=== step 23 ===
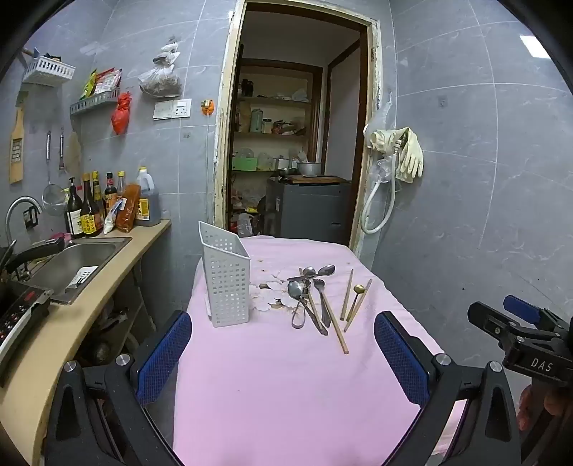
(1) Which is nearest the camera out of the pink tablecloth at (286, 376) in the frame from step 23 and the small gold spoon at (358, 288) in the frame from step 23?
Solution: pink tablecloth
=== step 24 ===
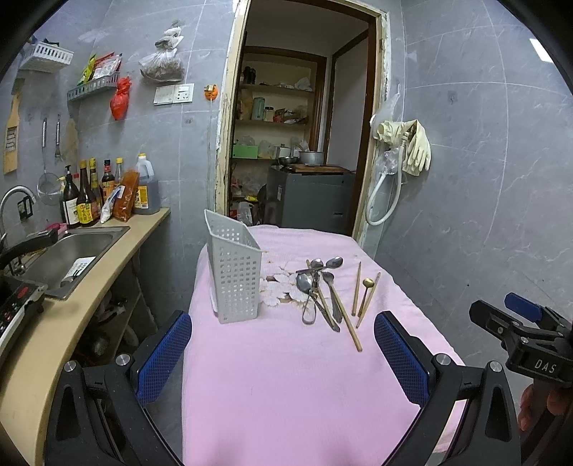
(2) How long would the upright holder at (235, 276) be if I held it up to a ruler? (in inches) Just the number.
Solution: 7.3
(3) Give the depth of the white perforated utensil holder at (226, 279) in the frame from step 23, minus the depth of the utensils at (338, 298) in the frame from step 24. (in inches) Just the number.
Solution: -4.0
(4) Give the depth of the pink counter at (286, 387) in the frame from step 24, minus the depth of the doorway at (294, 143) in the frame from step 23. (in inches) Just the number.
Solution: -74.0
